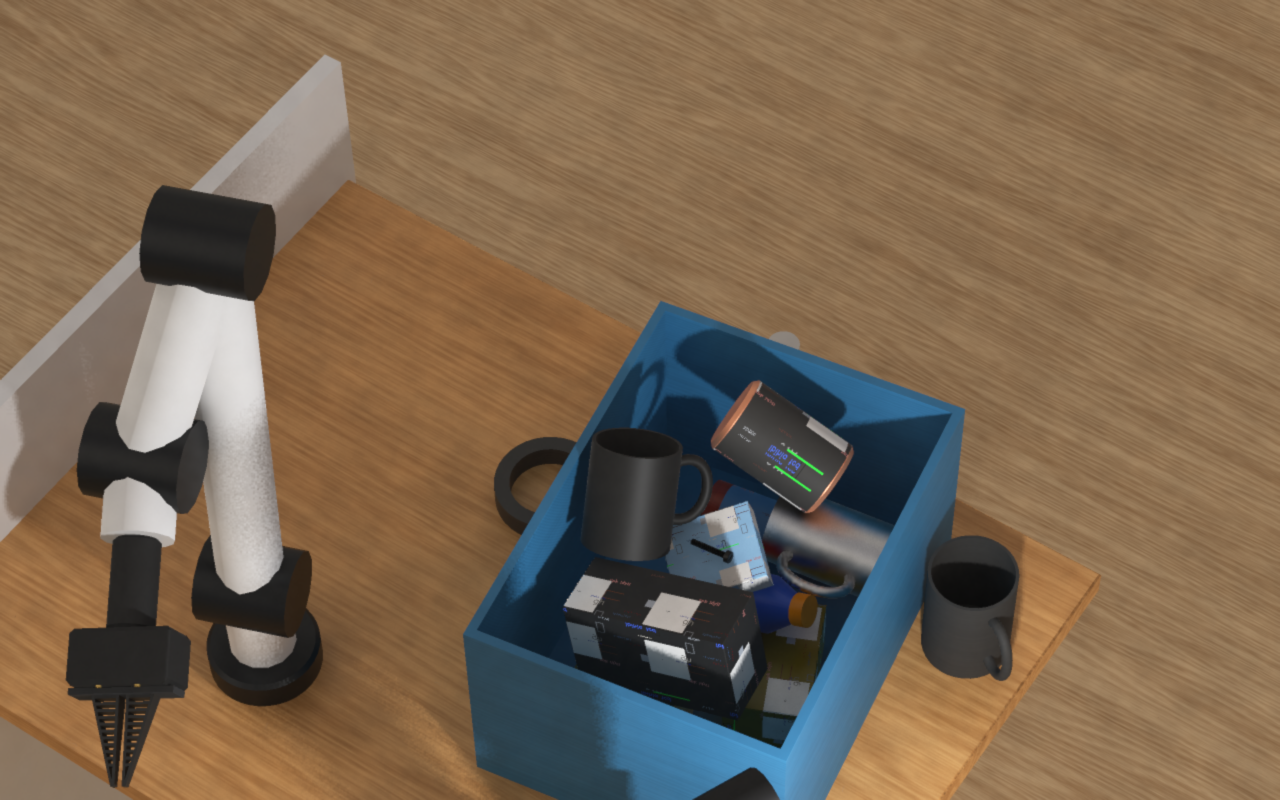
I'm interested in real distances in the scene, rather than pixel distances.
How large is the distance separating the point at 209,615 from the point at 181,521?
0.235 m

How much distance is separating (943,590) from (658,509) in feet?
1.044

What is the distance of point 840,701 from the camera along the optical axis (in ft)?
9.322

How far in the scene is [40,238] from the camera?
452.9 cm

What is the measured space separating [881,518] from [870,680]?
0.682 feet

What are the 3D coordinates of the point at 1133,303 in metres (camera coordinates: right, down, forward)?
(0.668, -0.131, 4.432)

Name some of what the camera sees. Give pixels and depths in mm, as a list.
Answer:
- bolt (724,555): 2899 mm

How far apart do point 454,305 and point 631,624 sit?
0.570m

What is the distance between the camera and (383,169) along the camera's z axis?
459.6cm

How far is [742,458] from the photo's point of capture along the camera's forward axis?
2.909m

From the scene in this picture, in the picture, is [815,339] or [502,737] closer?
[502,737]

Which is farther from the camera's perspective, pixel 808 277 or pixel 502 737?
pixel 808 277

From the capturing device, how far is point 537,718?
9.320 feet

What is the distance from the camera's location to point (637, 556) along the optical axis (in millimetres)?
2874

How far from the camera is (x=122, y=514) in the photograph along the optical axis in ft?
8.796

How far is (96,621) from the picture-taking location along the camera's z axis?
3062 millimetres

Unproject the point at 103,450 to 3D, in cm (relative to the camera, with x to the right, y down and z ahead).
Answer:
(-44.1, 4.2, 268.9)

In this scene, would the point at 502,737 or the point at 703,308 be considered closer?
the point at 502,737
